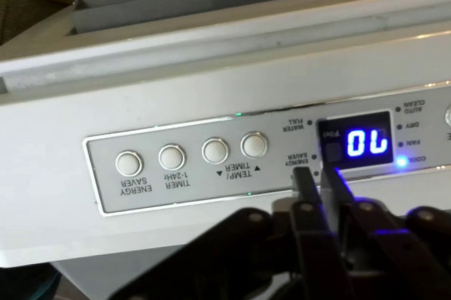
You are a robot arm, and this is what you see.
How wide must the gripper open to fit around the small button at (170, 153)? 1.5 centimetres
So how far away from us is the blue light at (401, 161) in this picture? 20.7 centimetres
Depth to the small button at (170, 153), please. 20.9 centimetres
